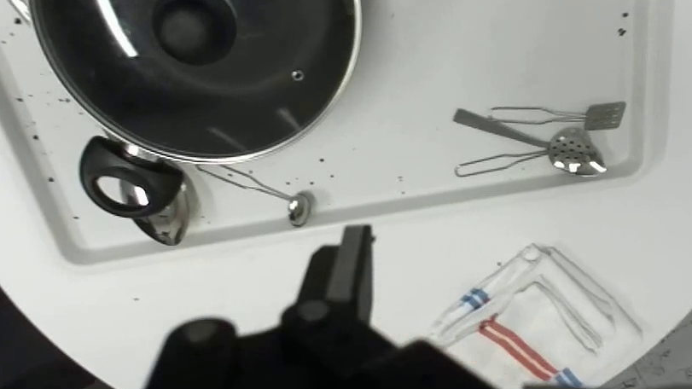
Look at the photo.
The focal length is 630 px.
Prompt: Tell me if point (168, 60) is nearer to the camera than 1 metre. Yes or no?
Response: yes

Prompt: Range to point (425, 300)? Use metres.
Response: 0.690 metres or so.

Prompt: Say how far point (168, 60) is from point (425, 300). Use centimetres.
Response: Around 35.9 centimetres.

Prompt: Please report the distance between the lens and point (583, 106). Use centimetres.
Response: Close to 59.4 centimetres.

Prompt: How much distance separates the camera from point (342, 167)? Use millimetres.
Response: Around 641 millimetres.

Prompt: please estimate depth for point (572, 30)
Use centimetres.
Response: 56.9 centimetres.

